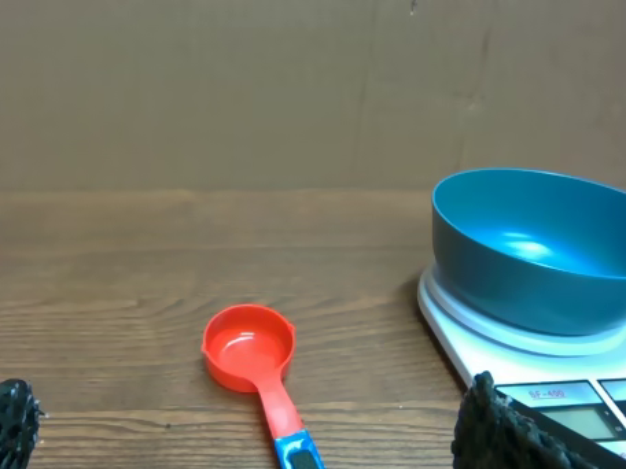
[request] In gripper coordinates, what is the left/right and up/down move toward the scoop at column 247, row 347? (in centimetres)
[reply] 0.4 centimetres to the left and 13.8 centimetres down
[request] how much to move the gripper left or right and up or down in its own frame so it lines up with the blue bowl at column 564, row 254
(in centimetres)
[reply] 26.5 centimetres to the right and 9.8 centimetres down
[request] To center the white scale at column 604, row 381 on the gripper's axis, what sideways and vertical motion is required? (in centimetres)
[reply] 22.9 centimetres to the right and 13.3 centimetres down
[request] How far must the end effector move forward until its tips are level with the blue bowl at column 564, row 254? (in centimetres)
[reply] 26.6 centimetres
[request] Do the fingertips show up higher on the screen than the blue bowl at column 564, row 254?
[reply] no
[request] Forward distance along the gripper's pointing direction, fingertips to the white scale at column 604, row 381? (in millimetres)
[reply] 150 millimetres
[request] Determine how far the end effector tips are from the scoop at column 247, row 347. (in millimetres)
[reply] 236 millimetres
